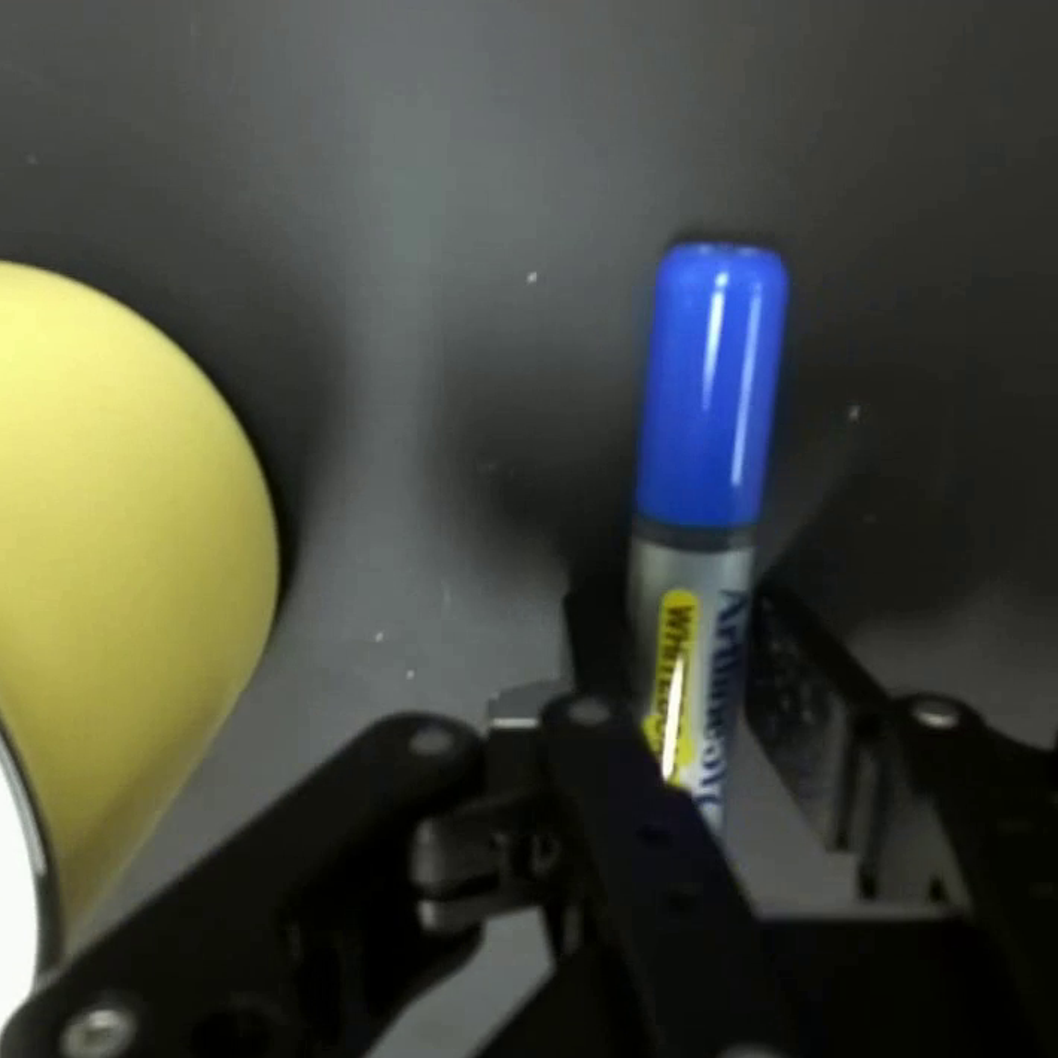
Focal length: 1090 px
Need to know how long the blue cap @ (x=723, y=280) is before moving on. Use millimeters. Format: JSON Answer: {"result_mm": 38}
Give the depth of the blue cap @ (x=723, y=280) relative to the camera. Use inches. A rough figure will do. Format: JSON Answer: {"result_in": 6}
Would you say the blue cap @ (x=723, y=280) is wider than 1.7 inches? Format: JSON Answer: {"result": false}
